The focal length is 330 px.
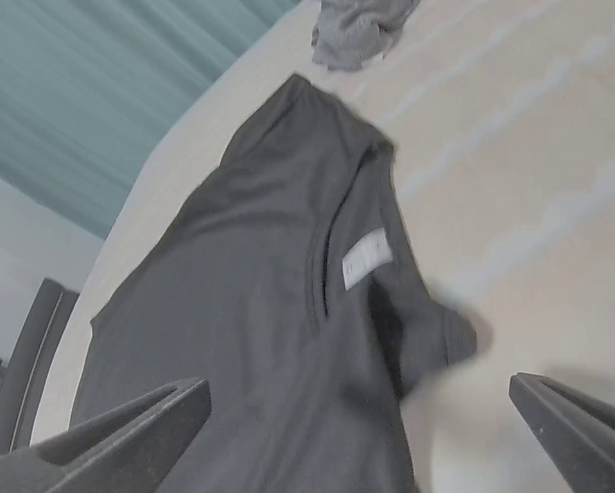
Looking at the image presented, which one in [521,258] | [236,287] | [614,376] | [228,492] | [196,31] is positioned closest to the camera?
[614,376]

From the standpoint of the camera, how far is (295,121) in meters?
0.299

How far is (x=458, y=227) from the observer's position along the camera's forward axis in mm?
152

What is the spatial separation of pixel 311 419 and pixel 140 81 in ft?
6.215

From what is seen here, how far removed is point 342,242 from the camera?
199 millimetres

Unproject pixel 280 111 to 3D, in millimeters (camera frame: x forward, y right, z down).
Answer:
(300, -28, -126)

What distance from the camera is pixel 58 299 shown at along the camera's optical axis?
6.624 ft

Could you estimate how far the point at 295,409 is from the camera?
16.4cm

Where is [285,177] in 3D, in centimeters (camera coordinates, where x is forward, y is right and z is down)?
(28.2, -1.9, -5.8)

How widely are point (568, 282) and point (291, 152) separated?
0.245 meters

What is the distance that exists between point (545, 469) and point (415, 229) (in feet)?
0.410

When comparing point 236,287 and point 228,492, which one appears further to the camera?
point 236,287

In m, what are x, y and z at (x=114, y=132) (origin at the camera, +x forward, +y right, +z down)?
(1.778, -1.158, -0.647)

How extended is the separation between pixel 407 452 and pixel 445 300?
0.066 metres

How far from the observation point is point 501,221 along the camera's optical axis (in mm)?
135

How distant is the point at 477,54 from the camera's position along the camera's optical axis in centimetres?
19.8

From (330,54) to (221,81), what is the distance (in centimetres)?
88.0

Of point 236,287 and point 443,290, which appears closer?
point 443,290

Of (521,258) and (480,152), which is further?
(480,152)

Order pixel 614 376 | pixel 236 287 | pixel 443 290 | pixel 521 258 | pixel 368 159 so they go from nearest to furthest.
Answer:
pixel 614 376, pixel 521 258, pixel 443 290, pixel 368 159, pixel 236 287

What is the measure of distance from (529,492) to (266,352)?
0.154 metres

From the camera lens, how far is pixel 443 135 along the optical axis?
0.187m

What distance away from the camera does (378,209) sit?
0.189 metres
